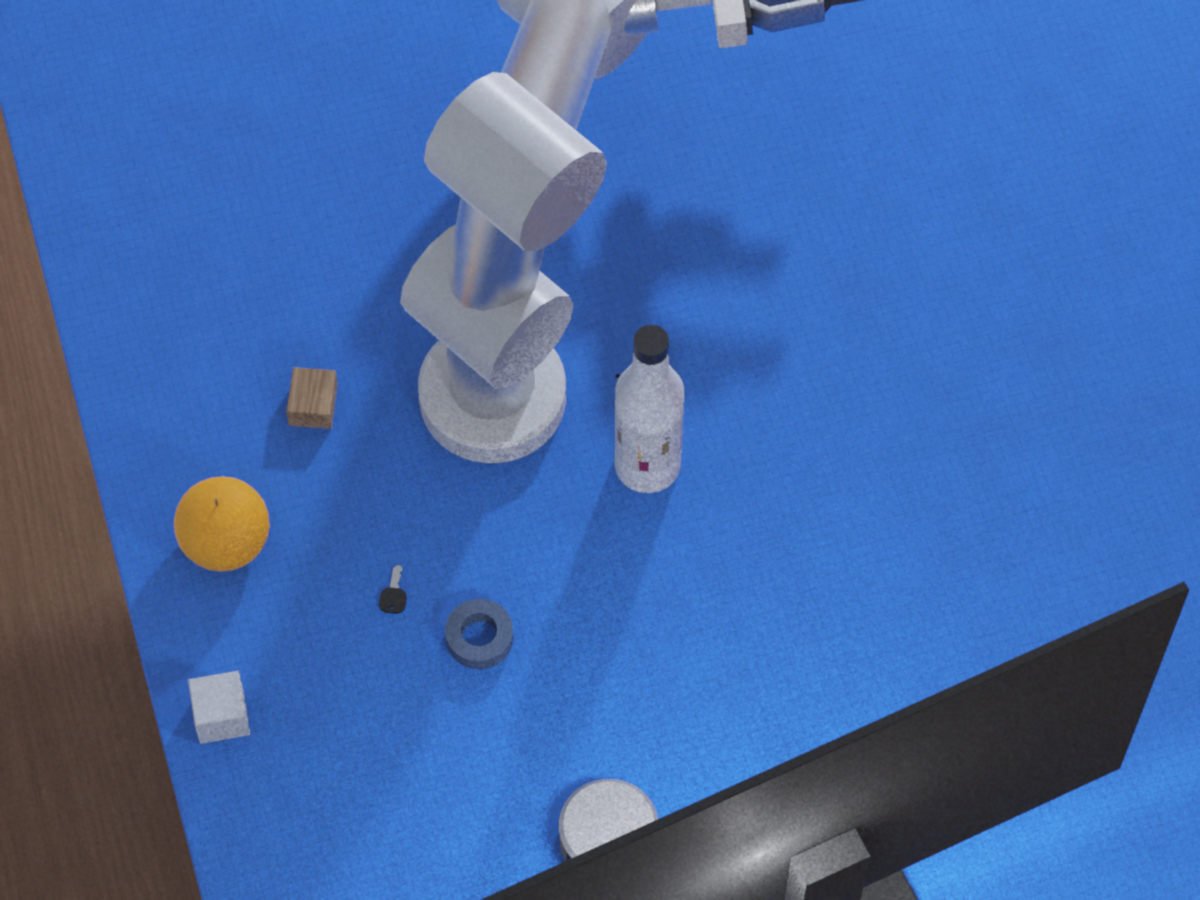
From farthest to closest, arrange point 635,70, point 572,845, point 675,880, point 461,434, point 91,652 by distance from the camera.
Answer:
point 91,652
point 635,70
point 461,434
point 572,845
point 675,880

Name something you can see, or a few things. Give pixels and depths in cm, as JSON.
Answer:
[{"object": "key", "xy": [393, 595], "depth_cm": 289.0}, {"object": "bottle", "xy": [649, 415], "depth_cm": 281.1}]

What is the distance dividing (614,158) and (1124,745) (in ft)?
2.635

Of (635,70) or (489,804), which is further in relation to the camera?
(635,70)

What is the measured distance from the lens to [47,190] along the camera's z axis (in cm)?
308.4

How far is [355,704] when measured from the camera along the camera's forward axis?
2.846 metres

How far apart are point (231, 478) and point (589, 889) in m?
0.690

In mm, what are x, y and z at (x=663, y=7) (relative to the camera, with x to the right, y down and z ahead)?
(58, -405, 2980)

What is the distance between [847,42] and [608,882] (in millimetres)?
1106

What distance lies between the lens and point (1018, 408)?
9.772ft

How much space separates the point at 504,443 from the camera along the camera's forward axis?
2.924 metres

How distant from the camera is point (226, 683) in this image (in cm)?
280.8

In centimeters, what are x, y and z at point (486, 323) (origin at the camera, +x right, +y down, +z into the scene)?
(-9.6, -10.8, 276.8)

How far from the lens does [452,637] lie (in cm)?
285.4

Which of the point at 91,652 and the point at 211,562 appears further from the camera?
the point at 91,652

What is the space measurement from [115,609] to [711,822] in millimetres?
1448

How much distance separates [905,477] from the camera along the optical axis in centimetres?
294.7

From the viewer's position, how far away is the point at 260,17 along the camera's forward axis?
317.4 centimetres
